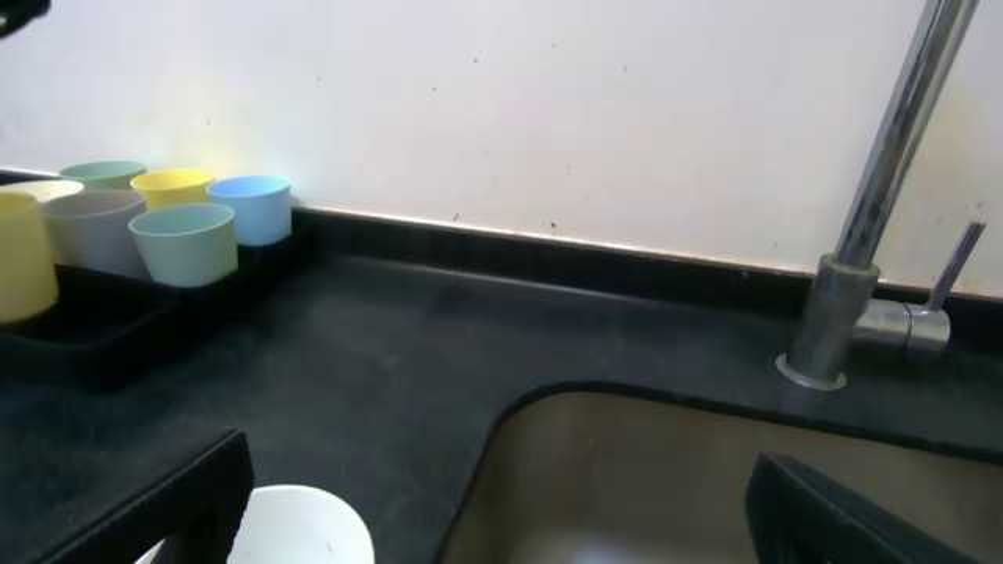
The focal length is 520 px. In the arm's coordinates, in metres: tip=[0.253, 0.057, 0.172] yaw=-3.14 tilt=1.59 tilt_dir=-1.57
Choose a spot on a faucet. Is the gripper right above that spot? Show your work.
Faucet: at (843, 318)
Where the gripper would land: below the image
Offset right in the image ≈ 0.232 m
Offset up in the image ≈ 0.236 m
Image right, in the arm's axes = (cos(yaw), sin(yaw)) = (cos(-3.14), sin(-3.14)) = (-1.000, -0.002)
Image up, in the arm's axes = (-sin(yaw), cos(yaw)) = (0.002, -1.000)
Move = offset right × image right + offset up × image up = 0.232 × (-1.000, -0.002) + 0.236 × (0.002, -1.000) = (-0.232, -0.236) m
Goal = tip + move = (0.253, 0.057) + (-0.232, -0.236) = (0.021, -0.179) m
Length of the move = √((-0.232)² + (-0.236)²) = 0.331 m
Lined up (within 0.02 m)? 0.331 ≥ 0.02, so no
